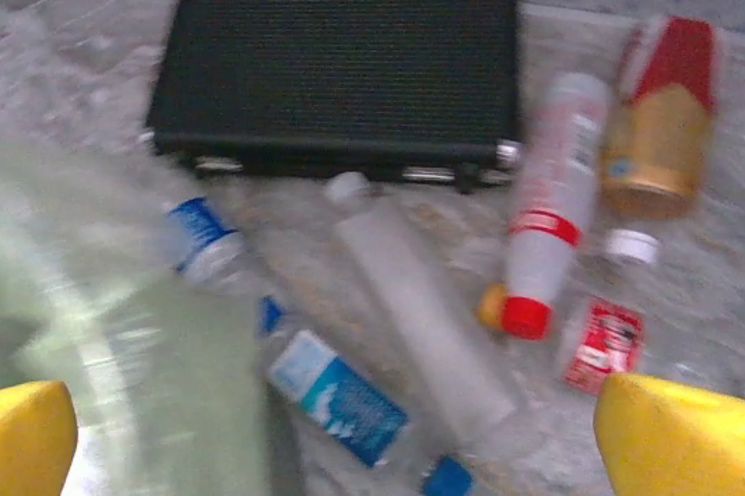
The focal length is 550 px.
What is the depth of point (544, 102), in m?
0.41
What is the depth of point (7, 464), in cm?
7.6
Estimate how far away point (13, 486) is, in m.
0.08
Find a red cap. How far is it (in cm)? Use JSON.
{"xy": [526, 317], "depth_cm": 33.4}
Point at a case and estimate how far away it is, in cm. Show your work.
Location: (336, 44)
Edges: (160, 65), (519, 65)
Size in pixels = 519 − 160 = 359 px
True size ≈ 28.9 cm
Distance = focal length × true size / size in pixels = 550 × 28.9 / 359 = 44.3 cm
